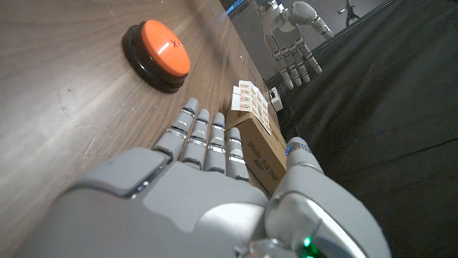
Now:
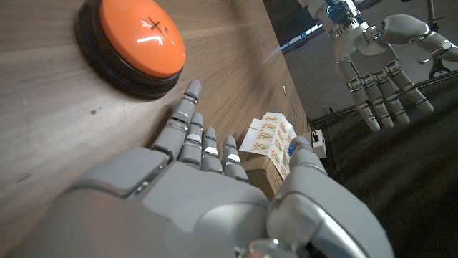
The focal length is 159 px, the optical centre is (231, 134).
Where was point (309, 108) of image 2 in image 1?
[263, 69]
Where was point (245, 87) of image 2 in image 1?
[217, 66]
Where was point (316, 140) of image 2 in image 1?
[273, 96]
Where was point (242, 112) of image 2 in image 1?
[221, 87]
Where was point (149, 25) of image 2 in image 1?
[172, 44]
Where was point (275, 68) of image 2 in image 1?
[231, 41]
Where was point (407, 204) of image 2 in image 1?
[335, 124]
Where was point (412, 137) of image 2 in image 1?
[335, 77]
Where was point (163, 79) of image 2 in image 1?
[181, 78]
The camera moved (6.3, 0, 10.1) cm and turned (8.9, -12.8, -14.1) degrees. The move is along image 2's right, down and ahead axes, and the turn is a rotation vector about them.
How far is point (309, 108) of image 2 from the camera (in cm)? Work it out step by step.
In image 1: (263, 69)
Lens distortion: small, but non-square pixels can throw off triangulation
Depth ≈ 183.7 cm
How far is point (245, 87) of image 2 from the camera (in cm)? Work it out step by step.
In image 1: (217, 66)
Lens distortion: small, but non-square pixels can throw off triangulation
Depth ≈ 34.2 cm
